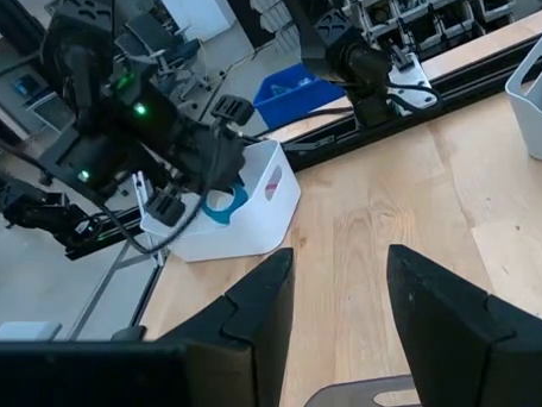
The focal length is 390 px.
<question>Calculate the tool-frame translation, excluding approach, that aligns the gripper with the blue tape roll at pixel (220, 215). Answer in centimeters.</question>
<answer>Left 11 cm and down 14 cm</answer>
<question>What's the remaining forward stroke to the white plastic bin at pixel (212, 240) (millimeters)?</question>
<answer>About 341 mm</answer>
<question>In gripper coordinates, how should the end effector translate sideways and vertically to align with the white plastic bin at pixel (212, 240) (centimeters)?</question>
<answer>Left 13 cm and down 17 cm</answer>
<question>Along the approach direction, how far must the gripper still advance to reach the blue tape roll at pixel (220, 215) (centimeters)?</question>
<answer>About 35 cm</answer>
